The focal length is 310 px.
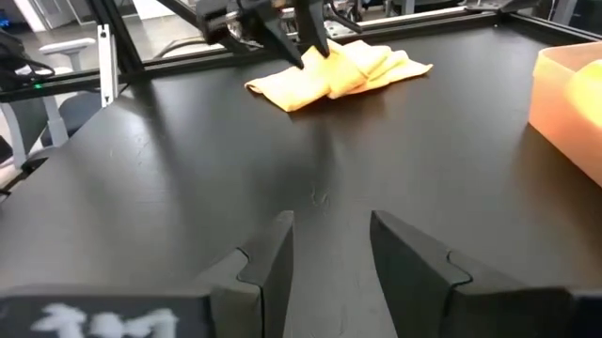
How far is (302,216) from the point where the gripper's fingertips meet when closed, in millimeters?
138

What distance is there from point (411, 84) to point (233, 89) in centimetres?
26.9

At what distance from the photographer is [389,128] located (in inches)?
13.16

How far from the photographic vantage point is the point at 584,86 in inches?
8.88

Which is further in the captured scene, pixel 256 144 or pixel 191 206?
pixel 256 144

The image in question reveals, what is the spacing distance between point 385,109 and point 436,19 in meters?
0.354

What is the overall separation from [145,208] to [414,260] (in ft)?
0.882

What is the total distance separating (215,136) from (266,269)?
1.078ft

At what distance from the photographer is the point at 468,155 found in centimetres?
27.8

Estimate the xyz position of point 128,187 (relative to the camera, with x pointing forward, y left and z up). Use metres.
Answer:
(0.310, 0.178, -0.017)

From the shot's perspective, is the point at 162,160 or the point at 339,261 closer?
the point at 339,261

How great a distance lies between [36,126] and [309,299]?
154.9cm

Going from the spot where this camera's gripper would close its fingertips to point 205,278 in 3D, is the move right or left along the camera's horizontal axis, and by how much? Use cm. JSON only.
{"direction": "left", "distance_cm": 3.0}

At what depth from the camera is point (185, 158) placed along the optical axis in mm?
340

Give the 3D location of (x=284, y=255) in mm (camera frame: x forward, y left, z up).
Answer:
(80, 5, -22)

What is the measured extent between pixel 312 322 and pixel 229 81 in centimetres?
44.1

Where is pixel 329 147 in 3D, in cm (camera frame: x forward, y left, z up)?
(31.8, -2.8, 2.3)

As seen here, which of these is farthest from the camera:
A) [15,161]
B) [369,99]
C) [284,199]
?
[15,161]

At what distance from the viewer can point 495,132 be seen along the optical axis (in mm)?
300

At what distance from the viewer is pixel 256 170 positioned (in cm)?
30.4

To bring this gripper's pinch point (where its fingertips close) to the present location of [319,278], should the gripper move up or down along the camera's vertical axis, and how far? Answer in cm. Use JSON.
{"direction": "down", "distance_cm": 5.2}

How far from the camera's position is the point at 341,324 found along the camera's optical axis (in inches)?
6.83

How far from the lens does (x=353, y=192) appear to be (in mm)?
261

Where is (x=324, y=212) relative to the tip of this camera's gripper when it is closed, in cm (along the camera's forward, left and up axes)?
(13.7, -0.8, -1.6)

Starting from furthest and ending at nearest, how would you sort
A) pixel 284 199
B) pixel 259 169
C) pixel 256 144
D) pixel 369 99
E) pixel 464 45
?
1. pixel 464 45
2. pixel 369 99
3. pixel 256 144
4. pixel 259 169
5. pixel 284 199

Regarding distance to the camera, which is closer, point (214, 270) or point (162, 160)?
point (214, 270)

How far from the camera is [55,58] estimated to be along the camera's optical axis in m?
1.517
